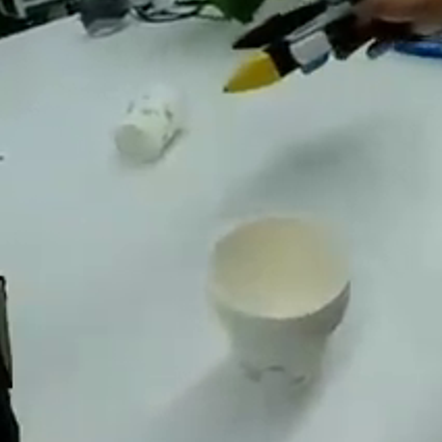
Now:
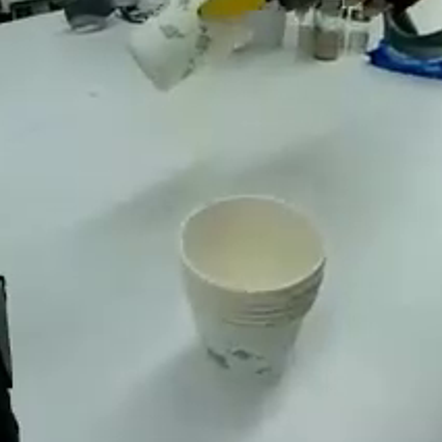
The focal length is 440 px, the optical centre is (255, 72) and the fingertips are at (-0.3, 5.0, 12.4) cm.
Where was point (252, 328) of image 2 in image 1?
[283, 344]
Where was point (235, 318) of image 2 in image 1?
[267, 336]
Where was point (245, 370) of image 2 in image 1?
[278, 382]
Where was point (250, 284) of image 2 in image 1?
[279, 311]
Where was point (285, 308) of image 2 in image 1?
[314, 327]
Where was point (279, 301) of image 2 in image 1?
[307, 323]
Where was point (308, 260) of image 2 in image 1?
[333, 283]
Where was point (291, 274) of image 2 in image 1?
[318, 298]
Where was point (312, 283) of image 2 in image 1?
[339, 304]
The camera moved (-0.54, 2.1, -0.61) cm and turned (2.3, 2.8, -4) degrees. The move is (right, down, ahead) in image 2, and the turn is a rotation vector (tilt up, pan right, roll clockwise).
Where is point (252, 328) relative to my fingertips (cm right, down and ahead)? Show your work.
In image 1: (283, 344)
Lens distortion: too large to triangulate
Depth ~ 18.5 cm
Right of the camera ~ -0.2 cm
Down from the camera ~ 12.3 cm
Offset = (right, down, depth) - fingertips = (-0.2, 12.3, 18.5) - (-0.3, 5.0, 12.4) = (0.1, 7.3, 6.1) cm
Between the fingers? no
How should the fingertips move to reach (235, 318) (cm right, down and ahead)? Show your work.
In image 1: (267, 336)
Lens distortion: too large to triangulate
Depth ~ 18.3 cm
Right of the camera ~ -0.9 cm
Down from the camera ~ 11.5 cm
Offset = (right, down, depth) - fingertips = (-0.9, 11.5, 18.3) - (-0.3, 5.0, 12.4) = (-0.6, 6.5, 5.9) cm
Between the fingers? no
